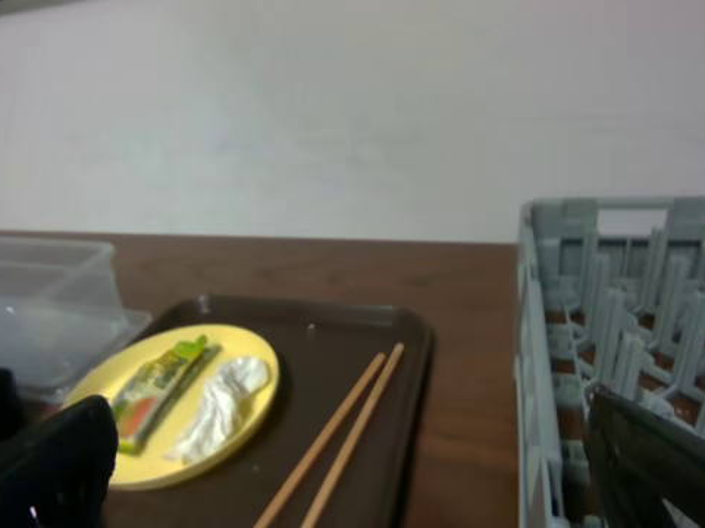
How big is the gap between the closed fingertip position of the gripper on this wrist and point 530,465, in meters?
0.183

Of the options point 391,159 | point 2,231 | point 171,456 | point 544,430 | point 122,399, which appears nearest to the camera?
point 544,430

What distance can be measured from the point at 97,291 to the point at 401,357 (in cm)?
31.4

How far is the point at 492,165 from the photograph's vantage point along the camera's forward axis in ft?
1.854

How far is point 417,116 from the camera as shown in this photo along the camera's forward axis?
0.564 meters

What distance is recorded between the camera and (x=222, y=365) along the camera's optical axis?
409mm

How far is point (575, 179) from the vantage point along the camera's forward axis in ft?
1.790

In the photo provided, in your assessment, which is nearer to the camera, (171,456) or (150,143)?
(171,456)

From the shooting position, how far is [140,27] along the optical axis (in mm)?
614

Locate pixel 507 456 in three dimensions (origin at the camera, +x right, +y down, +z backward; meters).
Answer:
(0.107, 0.133, -0.331)

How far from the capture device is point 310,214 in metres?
0.669

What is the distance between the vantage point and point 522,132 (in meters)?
0.539

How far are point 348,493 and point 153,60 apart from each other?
0.593 m

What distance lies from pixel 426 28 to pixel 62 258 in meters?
0.478

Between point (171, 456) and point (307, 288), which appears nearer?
point (171, 456)

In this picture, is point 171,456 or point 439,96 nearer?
point 171,456

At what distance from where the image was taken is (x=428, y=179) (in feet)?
1.954

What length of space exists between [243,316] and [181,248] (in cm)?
24.8

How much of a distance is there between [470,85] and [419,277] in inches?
8.79

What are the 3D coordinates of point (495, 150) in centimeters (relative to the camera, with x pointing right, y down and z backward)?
(16.6, -13.2, -55.7)

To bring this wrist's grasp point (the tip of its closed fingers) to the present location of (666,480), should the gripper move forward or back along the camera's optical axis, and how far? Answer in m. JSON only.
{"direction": "back", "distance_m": 0.021}

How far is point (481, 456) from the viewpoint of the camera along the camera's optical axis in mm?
333

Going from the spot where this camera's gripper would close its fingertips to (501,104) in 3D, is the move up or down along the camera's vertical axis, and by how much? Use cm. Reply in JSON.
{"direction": "up", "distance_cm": 21.2}

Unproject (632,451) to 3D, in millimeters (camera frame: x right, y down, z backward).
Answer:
(48, 32, -82)

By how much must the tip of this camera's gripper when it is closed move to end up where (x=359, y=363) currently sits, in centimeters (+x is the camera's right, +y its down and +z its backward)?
(0.8, 5.5, -33.6)

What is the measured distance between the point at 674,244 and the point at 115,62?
0.709 metres

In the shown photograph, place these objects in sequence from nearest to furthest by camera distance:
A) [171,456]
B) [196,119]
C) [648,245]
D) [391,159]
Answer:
[171,456] < [648,245] < [391,159] < [196,119]
